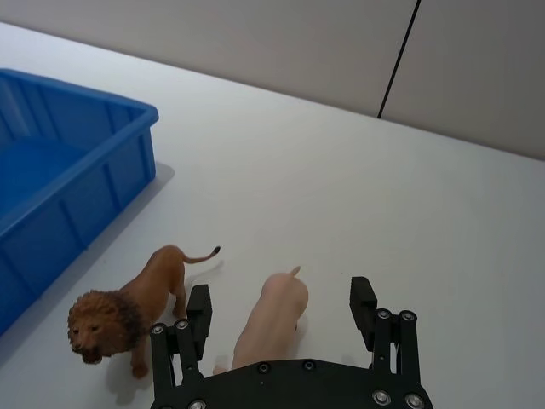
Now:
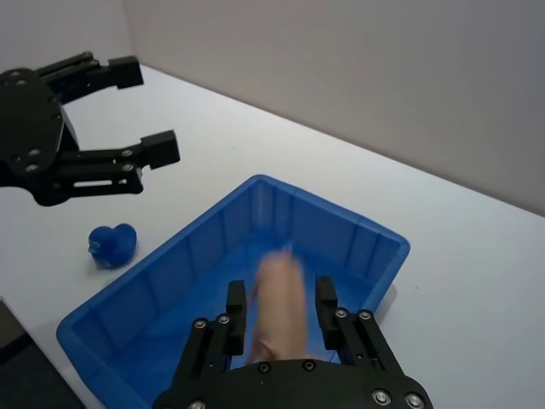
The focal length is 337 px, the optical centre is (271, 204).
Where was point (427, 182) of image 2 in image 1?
[227, 86]
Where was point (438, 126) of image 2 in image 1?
[227, 27]
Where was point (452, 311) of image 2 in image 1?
[226, 179]
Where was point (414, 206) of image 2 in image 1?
[210, 105]
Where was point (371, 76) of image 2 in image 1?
out of view
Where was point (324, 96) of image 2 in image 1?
[117, 11]
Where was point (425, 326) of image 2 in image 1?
[195, 194]
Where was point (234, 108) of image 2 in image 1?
[24, 36]
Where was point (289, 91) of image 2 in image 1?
[81, 10]
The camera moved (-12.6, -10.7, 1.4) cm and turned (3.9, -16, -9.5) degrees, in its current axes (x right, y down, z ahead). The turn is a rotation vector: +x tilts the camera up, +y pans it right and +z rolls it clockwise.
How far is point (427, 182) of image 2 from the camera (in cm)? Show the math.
In image 1: (227, 86)
Lens distortion: small
Corrected for the turn = (227, 86) rotated by (-3.9, 16, 9.5) degrees = (339, 112)
Parallax in x = 339 - 427 = -88 px
Pixels from centre = 339 - 271 = 68 px
Depth = (focal length × move right - pixels from centre × move ahead) / parallax = (337 × (-12.6) - 68 × 1.4) / (-88) = (-4246.2 - 95.2) / (-88) = -4341.4 / (-88) = 49.3 cm
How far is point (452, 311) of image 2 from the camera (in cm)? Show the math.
In image 1: (226, 179)
Lens distortion: small
Corrected for the turn = (226, 179) rotated by (-3.9, 16, 9.5) degrees = (323, 203)
Parallax in x = 323 - 452 = -129 px
Pixels from centre = 323 - 271 = 52 px
Depth = (focal length × move right - pixels from centre × move ahead) / parallax = (337 × (-12.6) - 52 × 1.4) / (-129) = (-4246.2 - 72.8) / (-129) = -4319 / (-129) = 33.5 cm
